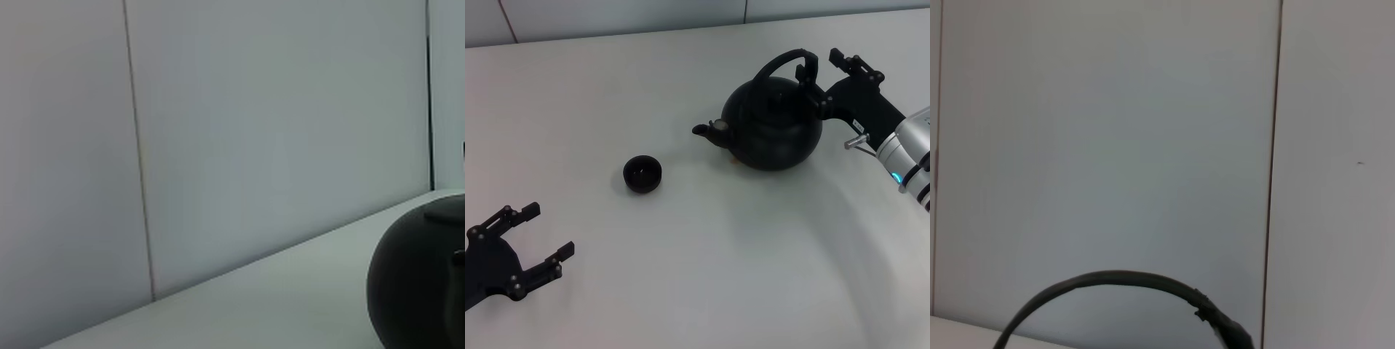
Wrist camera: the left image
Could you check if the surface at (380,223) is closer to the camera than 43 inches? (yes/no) yes
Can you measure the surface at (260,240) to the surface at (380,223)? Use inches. It comes to 5.7 inches.
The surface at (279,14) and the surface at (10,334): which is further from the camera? The surface at (279,14) is the farther one.
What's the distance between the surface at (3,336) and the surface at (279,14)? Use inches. It comes to 13.4 inches.
